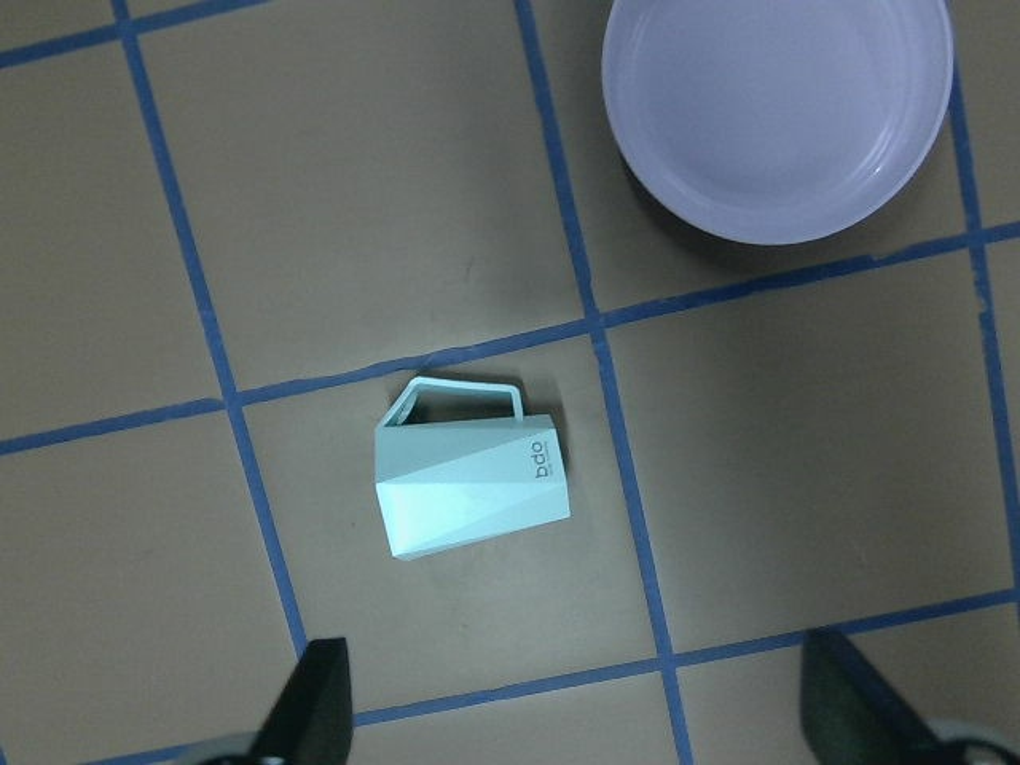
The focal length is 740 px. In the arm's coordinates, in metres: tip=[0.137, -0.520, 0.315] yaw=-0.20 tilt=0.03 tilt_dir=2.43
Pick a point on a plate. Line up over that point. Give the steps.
Plate: at (773, 120)
Where the gripper would land: (549, 437)
Error right in the image ≈ 0.138 m
Error up in the image ≈ 0.184 m
Image right, in the arm's axes = (cos(yaw), sin(yaw)) = (cos(-0.20), sin(-0.20)) = (0.980, -0.199)
Image up, in the arm's axes = (-sin(yaw), cos(yaw)) = (0.199, 0.980)
Move = error right × image right + error up × image up = 0.138 × (0.980, -0.199) + 0.184 × (0.199, 0.980) = (0.172, 0.153) m
Target = tip + move = (0.137, -0.520) + (0.172, 0.153) = (0.309, -0.367) m
Length of the move = √(0.172² + 0.153²) = 0.230 m
Lined up before moving (within 0.02 m)? 0.230 ≥ 0.02, so no
